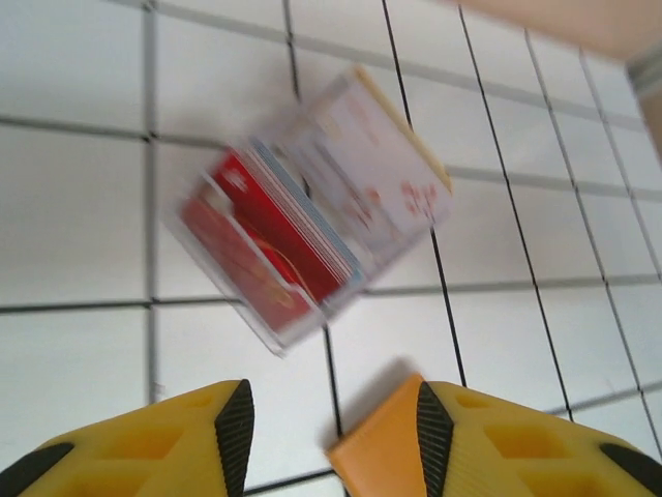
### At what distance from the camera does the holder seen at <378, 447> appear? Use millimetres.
229mm

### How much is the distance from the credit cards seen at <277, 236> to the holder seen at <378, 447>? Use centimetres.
13.2cm

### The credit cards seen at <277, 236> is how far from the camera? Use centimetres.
20.5cm

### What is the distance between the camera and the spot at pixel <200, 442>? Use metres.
0.064m

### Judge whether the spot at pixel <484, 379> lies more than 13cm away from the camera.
Yes

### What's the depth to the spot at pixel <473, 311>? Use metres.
0.308m

